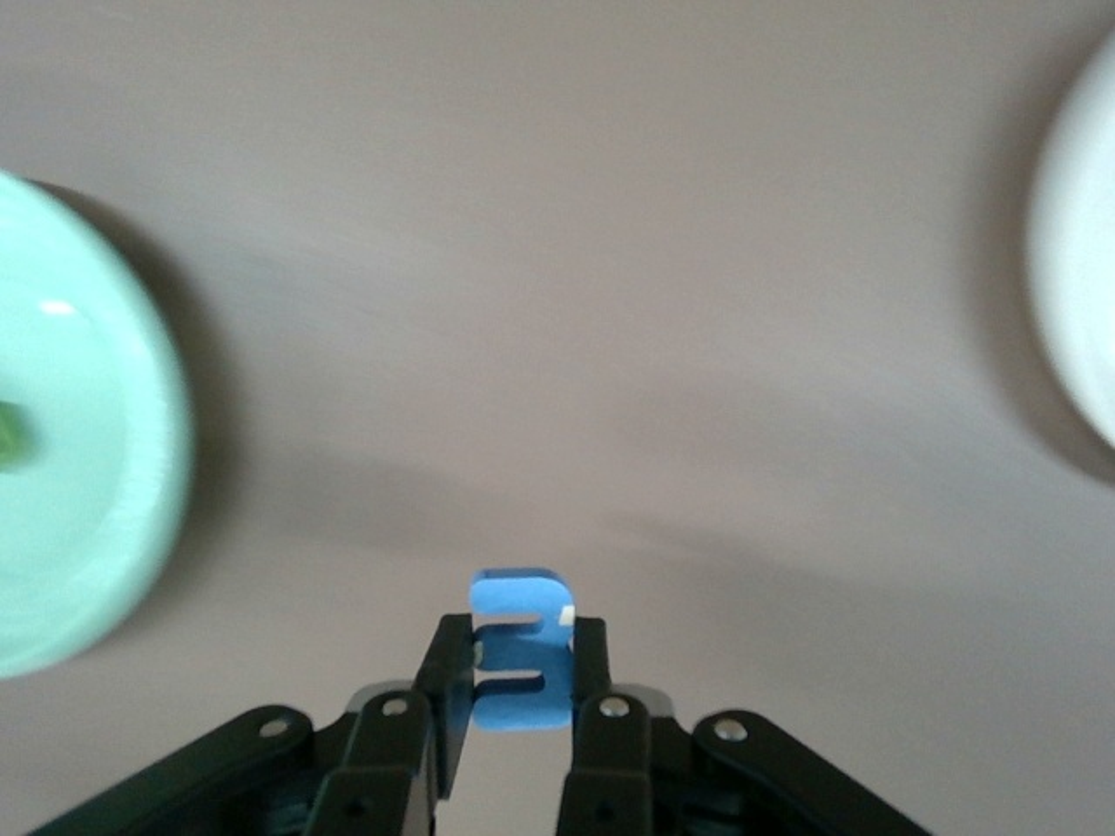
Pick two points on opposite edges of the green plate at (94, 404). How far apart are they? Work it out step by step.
Actual size ≈ 15.6 cm
Opposite edges: (95, 234), (95, 641)
Apparent size = 641 - 234 = 407 px
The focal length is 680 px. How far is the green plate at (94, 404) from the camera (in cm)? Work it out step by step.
Distance from the camera = focal length · actual size / apparent size = 680 · 15.6 / 407 = 26.1 cm
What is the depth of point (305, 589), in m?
0.28
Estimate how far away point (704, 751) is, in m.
0.11
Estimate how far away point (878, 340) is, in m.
0.26
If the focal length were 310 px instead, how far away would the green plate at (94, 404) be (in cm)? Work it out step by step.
Distance from the camera = focal length · actual size / apparent size = 310 · 15.6 / 407 = 11.9 cm
